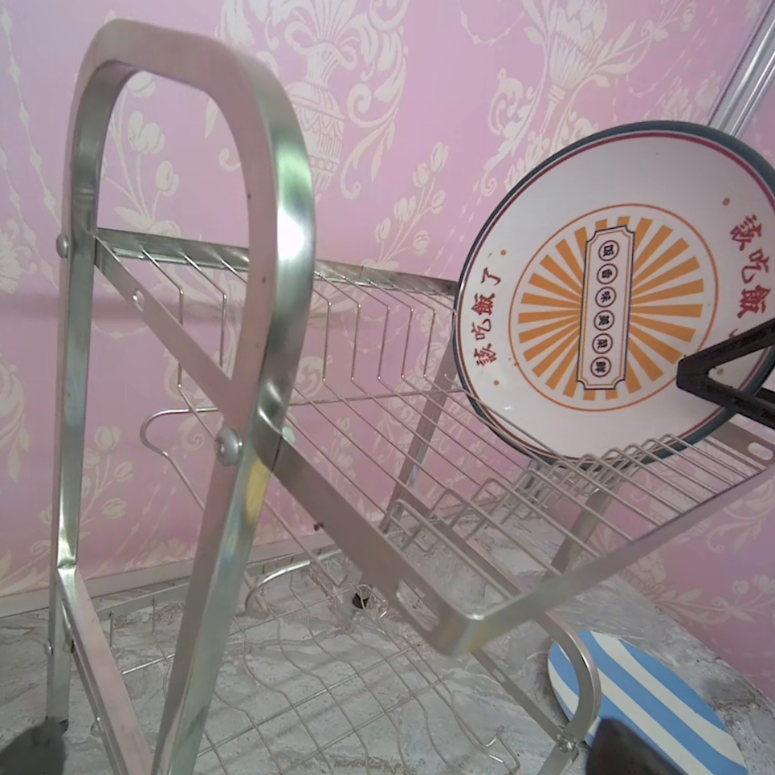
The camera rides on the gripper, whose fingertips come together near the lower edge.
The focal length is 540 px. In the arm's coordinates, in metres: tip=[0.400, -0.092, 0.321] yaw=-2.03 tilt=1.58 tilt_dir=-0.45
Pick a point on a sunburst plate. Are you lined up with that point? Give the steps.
Sunburst plate: at (611, 302)
Where the gripper would land if lowered straight down: below the image
Gap right in the image ≈ 0.175 m
Gap up in the image ≈ 0.289 m
Image right, in the arm's axes = (cos(yaw), sin(yaw)) = (cos(-2.03), sin(-2.03)) = (-0.443, -0.896)
Image up, in the arm's axes = (-sin(yaw), cos(yaw)) = (0.896, -0.443)
Move = gap right · image right + gap up · image up = 0.175 · (-0.443, -0.896) + 0.289 · (0.896, -0.443) = (0.181, -0.285) m
Target = tip + move = (0.400, -0.092) + (0.181, -0.285) = (0.581, -0.377) m
Length of the move = √(0.181² + (-0.285)²) = 0.338 m
Lined up (within 0.02 m)? 0.338 ≥ 0.02, so no
